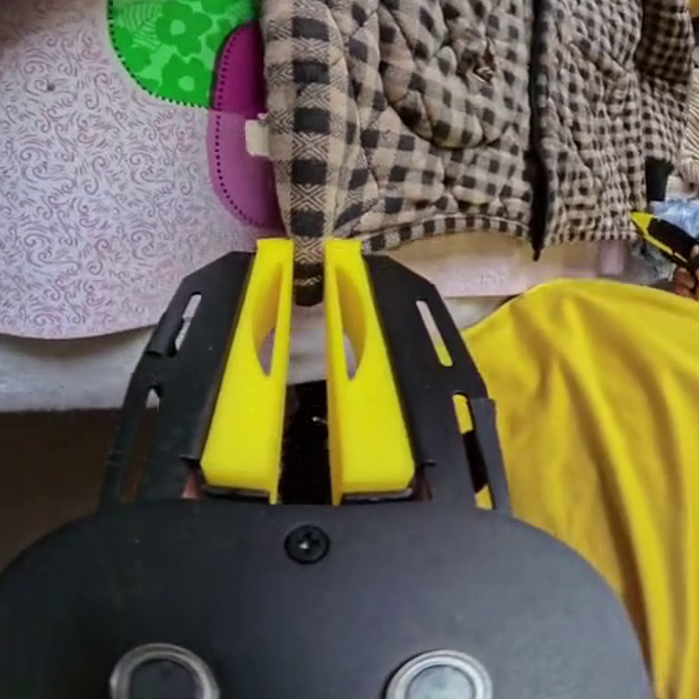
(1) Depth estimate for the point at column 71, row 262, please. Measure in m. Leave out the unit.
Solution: 0.145
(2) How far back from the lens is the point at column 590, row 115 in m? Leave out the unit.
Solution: 0.317
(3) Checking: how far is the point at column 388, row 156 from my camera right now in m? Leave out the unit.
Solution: 0.196
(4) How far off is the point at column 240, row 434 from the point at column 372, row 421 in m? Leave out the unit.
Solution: 0.026
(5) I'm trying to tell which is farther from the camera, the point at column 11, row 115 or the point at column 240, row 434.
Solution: point at column 11, row 115
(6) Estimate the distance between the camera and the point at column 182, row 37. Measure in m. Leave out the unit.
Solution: 0.128
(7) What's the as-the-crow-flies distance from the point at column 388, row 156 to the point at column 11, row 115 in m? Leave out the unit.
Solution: 0.192
